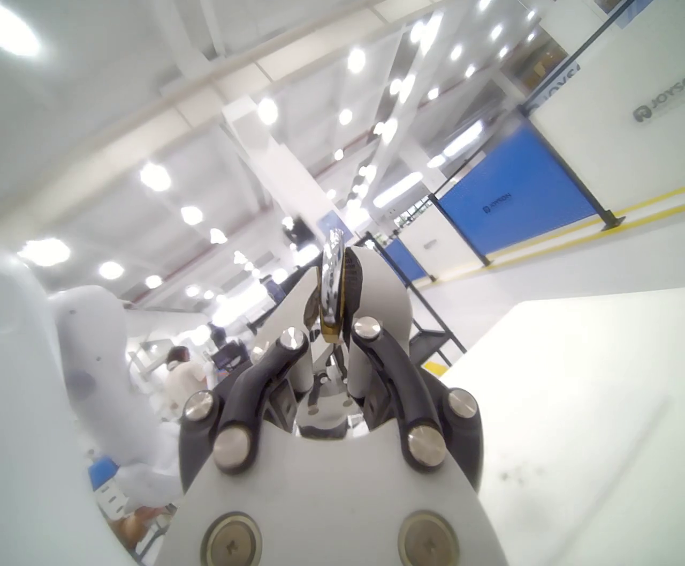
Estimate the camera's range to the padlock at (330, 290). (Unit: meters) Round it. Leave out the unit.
0.11
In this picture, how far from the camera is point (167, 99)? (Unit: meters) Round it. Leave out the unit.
3.34
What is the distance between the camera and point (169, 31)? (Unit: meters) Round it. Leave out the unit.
2.67
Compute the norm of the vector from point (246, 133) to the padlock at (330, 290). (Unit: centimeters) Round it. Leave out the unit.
424
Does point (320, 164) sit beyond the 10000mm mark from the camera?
no
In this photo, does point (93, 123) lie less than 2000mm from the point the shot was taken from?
no
